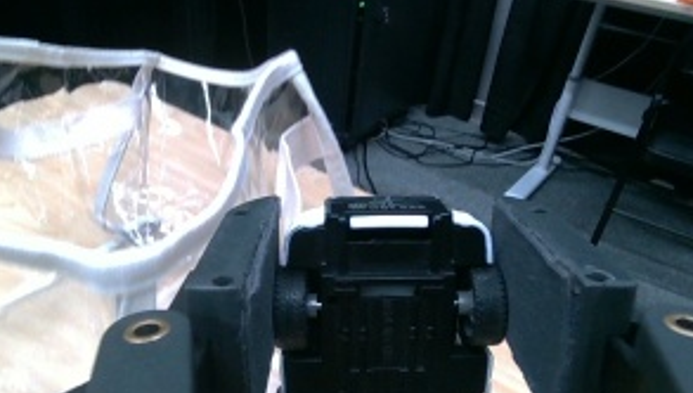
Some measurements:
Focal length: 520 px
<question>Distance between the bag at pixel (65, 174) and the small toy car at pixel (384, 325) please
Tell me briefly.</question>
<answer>Roughly 48.1 cm.</answer>
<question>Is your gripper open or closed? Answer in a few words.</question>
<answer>Partly open, around an object</answer>
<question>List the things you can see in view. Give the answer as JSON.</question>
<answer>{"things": ["toy car", "gripper fingers", "clear bag with white edges", "wooden tabletop", "cables", "dark floor", "white desk leg", "black curtain"]}</answer>
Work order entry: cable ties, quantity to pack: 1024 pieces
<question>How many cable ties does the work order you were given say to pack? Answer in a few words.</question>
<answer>1024 pieces</answer>
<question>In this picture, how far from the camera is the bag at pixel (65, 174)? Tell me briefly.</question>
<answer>48.4 cm.</answer>
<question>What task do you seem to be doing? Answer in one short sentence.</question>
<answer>I seem to be moving a toy car, perhaps into or out of the clear bag.</answer>
